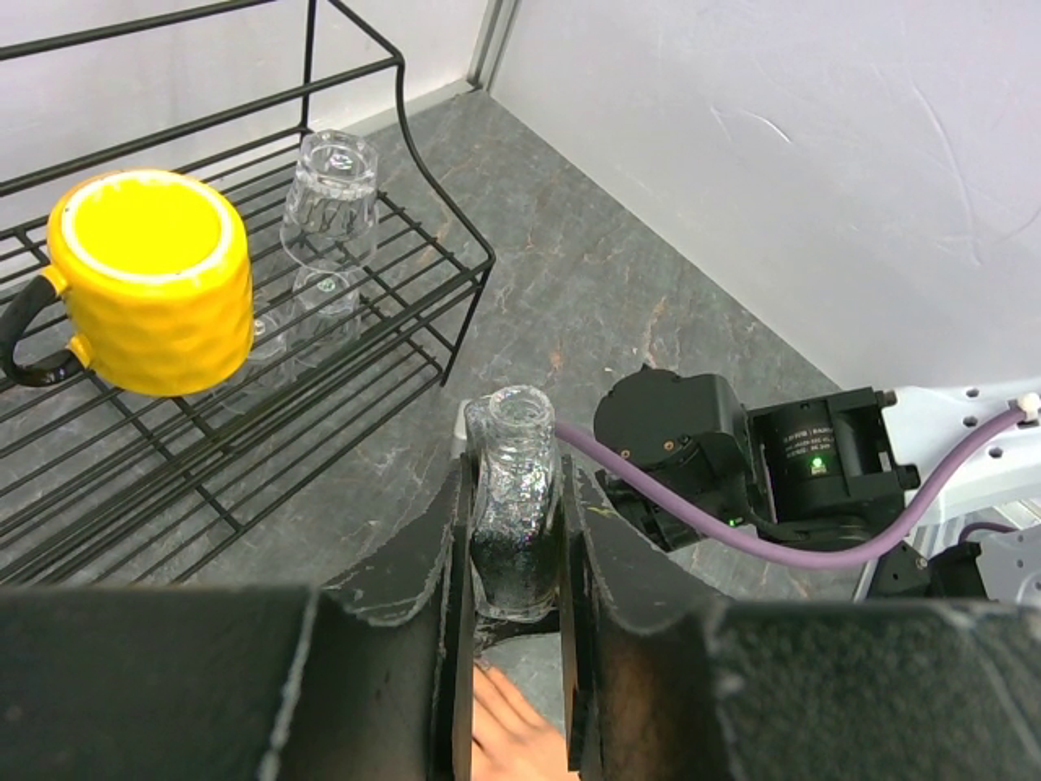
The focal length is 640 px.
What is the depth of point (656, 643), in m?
0.047
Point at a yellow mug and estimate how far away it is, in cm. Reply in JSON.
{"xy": [150, 259], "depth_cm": 28.9}
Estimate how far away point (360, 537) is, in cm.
48.2
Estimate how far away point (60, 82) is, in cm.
44.8
